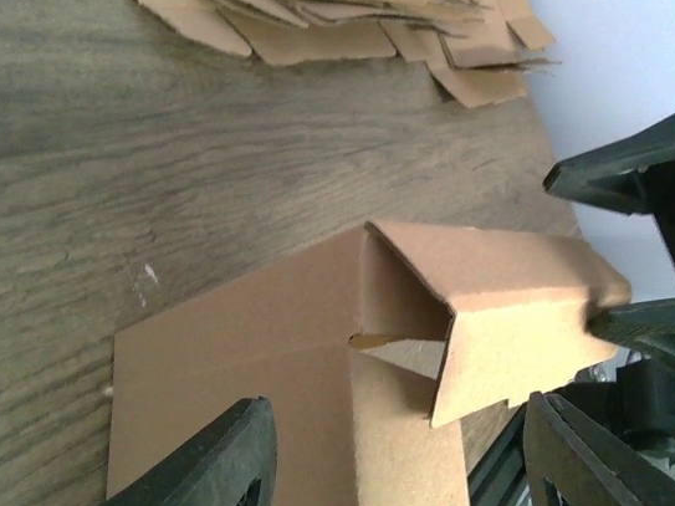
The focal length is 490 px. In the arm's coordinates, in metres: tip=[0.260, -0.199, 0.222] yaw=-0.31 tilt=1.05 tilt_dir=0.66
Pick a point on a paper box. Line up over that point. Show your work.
Paper box: pixel (372, 463)
Spot straight below the gripper: (93, 428)
Gap right in the image ~ 0.014 m
Gap up in the image ~ -0.009 m
Image right, in the arm's axes = (cos(yaw), sin(yaw)) = (cos(-0.31), sin(-0.31)) = (0.952, -0.305)
Image up, in the arm's axes = (-sin(yaw), cos(yaw)) = (0.305, 0.952)
Move = gap right * image right + gap up * image up = 0.014 * (0.952, -0.305) + (-0.009) * (0.305, 0.952) = (0.011, -0.013) m
Goal = tip + move = (0.260, -0.199) + (0.011, -0.013) = (0.271, -0.212) m
Distance to move = sqrt(0.011**2 + (-0.013)**2) = 0.017 m
Lined up already (within 0.02 m)? 0.017 < 0.02, so yes
